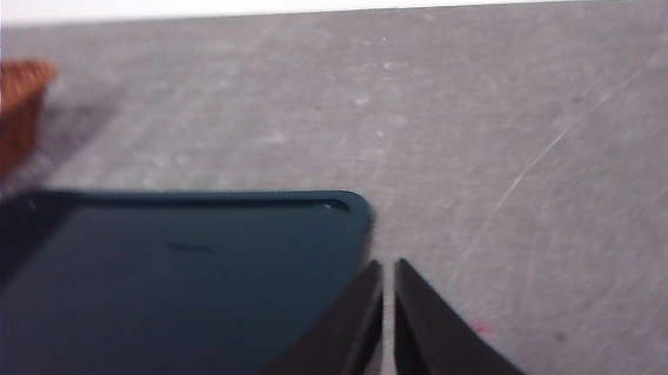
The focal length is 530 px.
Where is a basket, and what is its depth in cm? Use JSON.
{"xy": [22, 107], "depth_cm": 40.7}
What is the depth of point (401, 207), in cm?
35.1
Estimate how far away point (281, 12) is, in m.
0.736
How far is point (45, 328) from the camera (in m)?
0.282
